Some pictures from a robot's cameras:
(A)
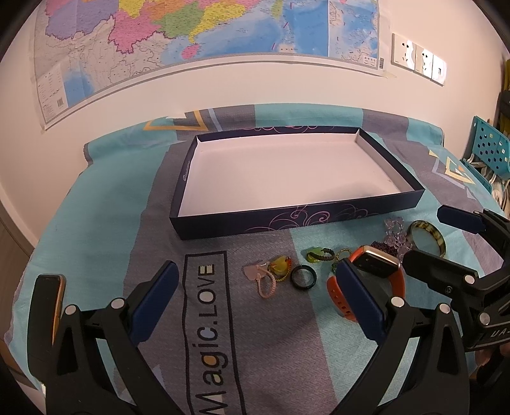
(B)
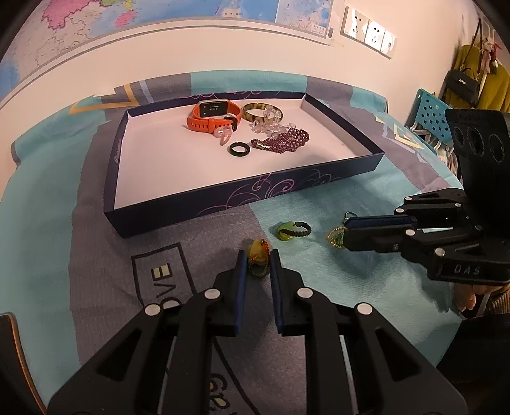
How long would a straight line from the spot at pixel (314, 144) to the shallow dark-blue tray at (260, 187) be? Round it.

5 inches.

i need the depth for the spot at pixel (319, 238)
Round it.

6 inches.

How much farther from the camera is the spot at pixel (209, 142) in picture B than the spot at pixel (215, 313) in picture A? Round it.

3 inches.

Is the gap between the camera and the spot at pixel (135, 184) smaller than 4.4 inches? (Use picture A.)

No.

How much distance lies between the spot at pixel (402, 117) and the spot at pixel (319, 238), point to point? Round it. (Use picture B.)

35 inches.

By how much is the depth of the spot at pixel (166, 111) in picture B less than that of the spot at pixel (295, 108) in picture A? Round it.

5 inches.

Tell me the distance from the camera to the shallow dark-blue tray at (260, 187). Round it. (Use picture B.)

6 inches.

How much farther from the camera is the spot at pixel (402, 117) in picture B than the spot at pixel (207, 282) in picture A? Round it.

19 inches.

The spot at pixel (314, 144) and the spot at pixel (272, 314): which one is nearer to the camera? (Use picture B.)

The spot at pixel (272, 314).

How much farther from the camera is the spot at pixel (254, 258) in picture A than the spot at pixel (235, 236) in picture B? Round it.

1 inch.

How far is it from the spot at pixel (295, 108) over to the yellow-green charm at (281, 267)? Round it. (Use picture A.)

13 inches.

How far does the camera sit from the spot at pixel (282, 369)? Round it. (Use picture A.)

4 inches.

